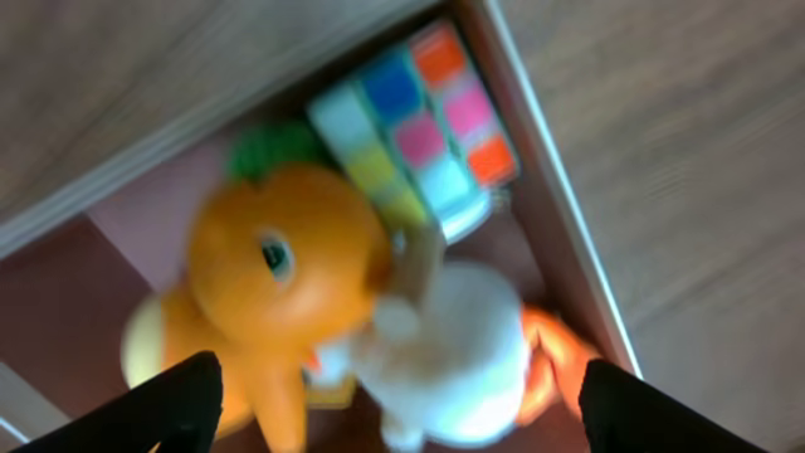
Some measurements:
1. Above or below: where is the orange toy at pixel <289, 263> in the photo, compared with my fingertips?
above
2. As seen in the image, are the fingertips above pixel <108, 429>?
yes
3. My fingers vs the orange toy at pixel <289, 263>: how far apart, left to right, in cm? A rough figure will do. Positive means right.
-3
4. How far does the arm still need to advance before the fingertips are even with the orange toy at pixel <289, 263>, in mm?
24
